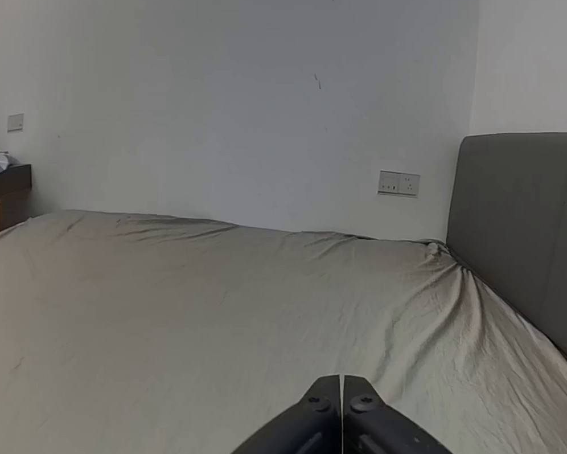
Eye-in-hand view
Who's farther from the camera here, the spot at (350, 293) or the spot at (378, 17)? the spot at (378, 17)
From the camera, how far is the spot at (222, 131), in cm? roughly 135.6 centimeters
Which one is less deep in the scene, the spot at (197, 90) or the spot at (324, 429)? the spot at (324, 429)
